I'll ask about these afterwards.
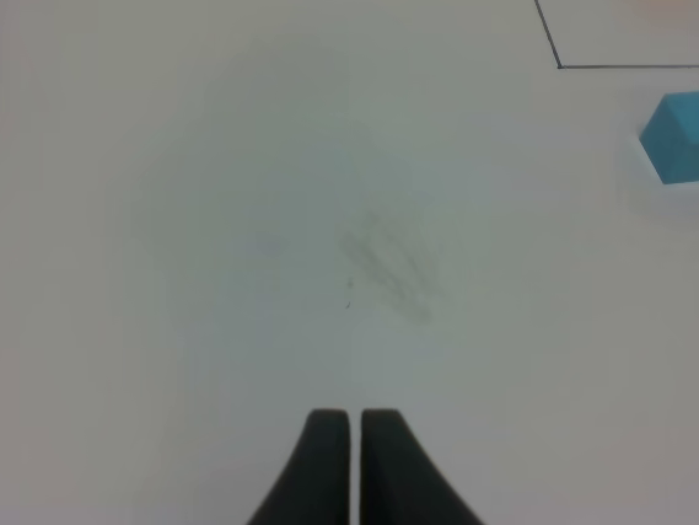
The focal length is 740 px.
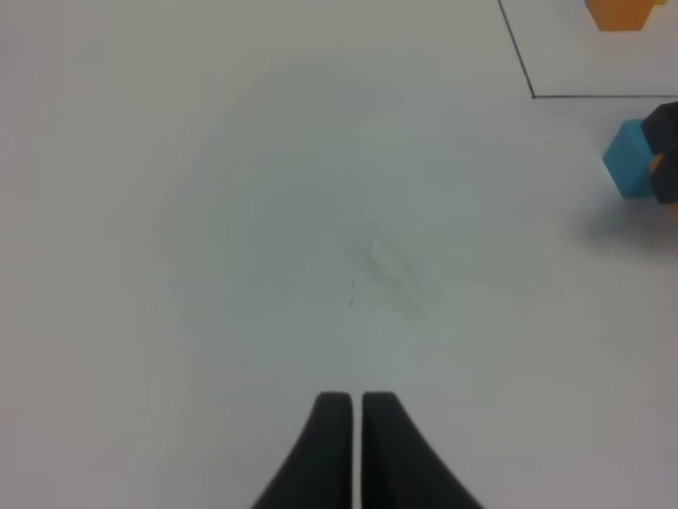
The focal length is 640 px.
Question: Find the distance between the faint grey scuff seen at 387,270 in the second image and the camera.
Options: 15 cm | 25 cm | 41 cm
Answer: 41 cm

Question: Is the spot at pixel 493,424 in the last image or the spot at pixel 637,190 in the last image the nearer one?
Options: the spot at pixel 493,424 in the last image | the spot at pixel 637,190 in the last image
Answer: the spot at pixel 493,424 in the last image

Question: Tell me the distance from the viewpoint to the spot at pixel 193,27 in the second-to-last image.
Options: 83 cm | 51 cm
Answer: 51 cm

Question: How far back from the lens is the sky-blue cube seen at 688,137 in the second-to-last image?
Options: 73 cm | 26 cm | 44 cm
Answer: 44 cm

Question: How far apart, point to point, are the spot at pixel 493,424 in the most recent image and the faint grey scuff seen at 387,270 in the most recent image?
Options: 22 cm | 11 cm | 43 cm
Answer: 11 cm

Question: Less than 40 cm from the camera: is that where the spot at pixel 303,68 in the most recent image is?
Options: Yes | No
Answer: No

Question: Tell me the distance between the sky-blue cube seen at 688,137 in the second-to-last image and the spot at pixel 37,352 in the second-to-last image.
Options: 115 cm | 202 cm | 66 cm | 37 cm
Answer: 37 cm

